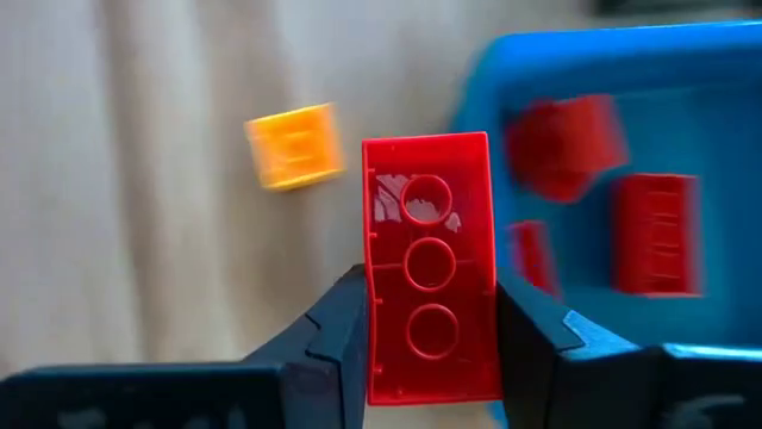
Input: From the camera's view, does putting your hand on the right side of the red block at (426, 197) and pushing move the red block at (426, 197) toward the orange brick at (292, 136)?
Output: Yes.
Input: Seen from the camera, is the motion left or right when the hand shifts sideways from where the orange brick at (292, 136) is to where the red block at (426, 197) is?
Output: Right.
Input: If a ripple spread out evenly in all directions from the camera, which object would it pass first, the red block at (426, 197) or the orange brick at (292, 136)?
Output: The red block.
